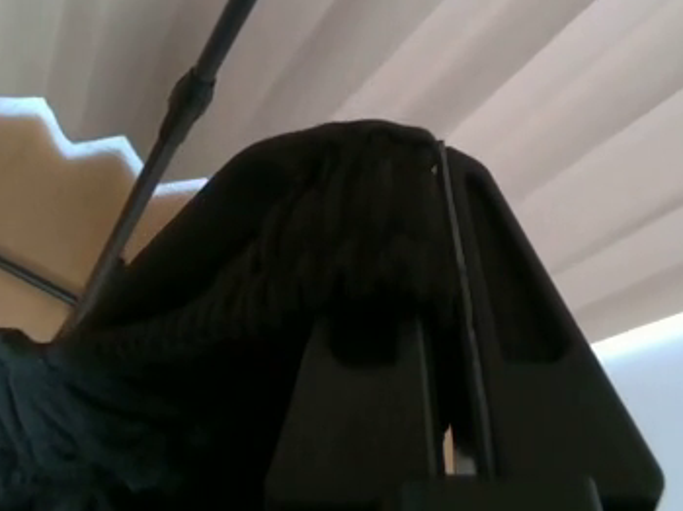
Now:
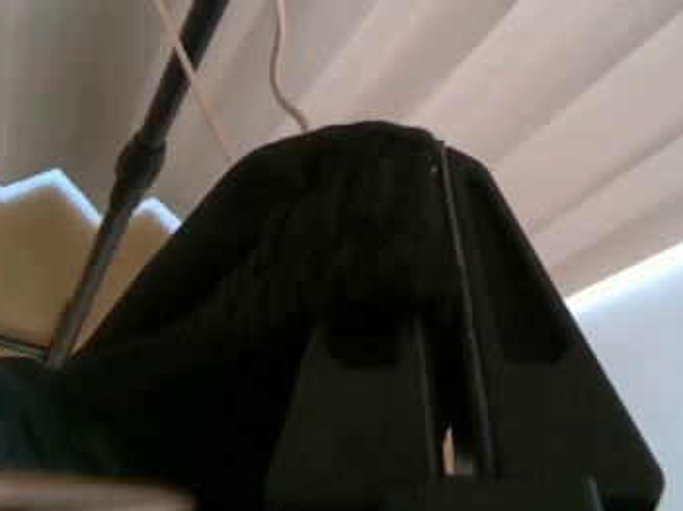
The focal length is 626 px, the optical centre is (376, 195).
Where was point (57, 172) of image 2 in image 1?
[122, 138]
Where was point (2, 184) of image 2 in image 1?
[73, 141]
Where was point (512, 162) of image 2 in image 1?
[541, 195]
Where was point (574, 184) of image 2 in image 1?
[604, 224]
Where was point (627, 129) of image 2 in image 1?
[661, 174]
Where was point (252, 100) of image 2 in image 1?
[308, 95]
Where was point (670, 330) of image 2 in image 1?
out of view
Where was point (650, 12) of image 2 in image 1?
out of view
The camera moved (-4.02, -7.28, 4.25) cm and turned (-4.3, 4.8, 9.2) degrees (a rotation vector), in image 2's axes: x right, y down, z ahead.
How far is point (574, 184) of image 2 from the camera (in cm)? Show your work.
In image 1: (604, 224)
Lens distortion: small
With the camera's turn undone = (604, 224) rotated by (4.3, -4.8, -9.2) degrees = (545, 145)
Parallax in y = 145 - 184 = -39 px
Pixels from centre = 145 - 195 = -50 px
Depth = (focal length * move down - pixels from centre * move ahead) / parallax = (626 * (-7.28) - (-50) * 4.25) / (-39) = (-4557.28 - (-212.5)) / (-39) = -4344.78 / (-39) = 111.4 cm
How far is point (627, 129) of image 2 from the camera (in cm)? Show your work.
In image 1: (661, 174)
Lens distortion: small
With the camera's turn undone = (661, 174) rotated by (4.3, -4.8, -9.2) degrees = (592, 88)
Parallax in y = 88 - 129 = -41 px
Pixels from centre = 88 - 195 = -107 px
Depth = (focal length * move down - pixels from centre * move ahead) / parallax = (626 * (-7.28) - (-107) * 4.25) / (-41) = (-4557.28 - (-454.75)) / (-41) = -4102.53 / (-41) = 100.1 cm
